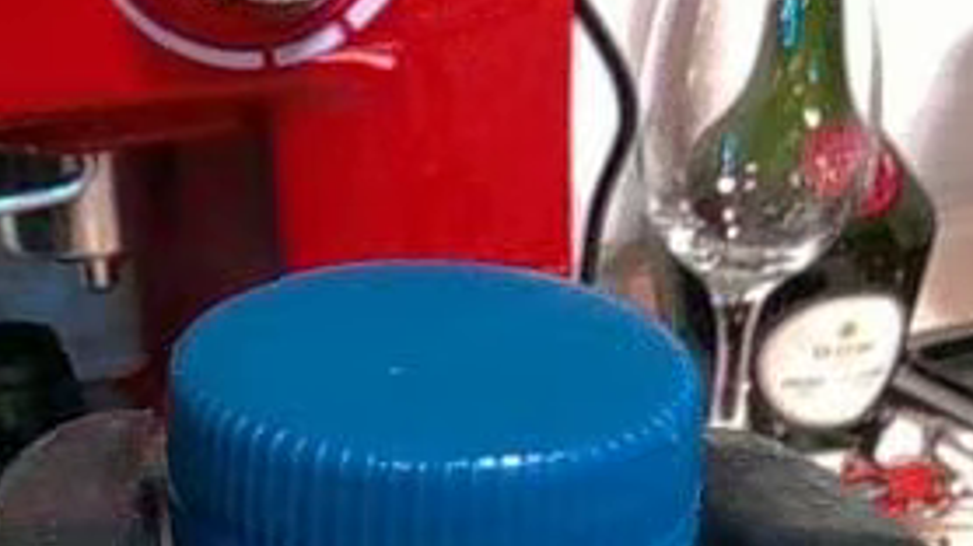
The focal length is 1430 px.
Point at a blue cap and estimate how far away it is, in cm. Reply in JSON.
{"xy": [432, 456], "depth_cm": 6.9}
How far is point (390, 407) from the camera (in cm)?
7.4
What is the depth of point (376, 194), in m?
0.34
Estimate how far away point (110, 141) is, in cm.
33.6
